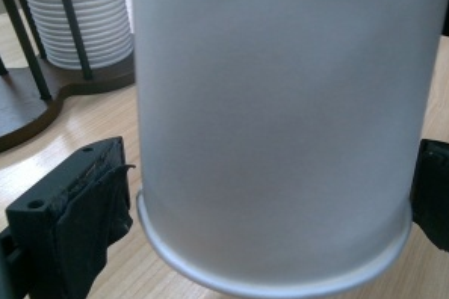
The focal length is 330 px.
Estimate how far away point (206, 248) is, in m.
0.069
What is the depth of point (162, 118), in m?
0.072
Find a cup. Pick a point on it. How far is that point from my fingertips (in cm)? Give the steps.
Where the fingertips would meet: pixel (263, 171), depth ≈ 11.4 cm
Cup: pixel (277, 104), depth ≈ 5.4 cm
Forward = object depth − fingertip depth = 5.4 − 11.4 = -6.0 cm
Right of the fingertips ≈ -0.3 cm
Down from the fingertips ≈ -1.5 cm
Distance = √(forward² + right² + down²) = √((-6.0)² + (-0.3)² + (-1.5)²) = 6.2 cm
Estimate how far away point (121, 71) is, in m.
0.279
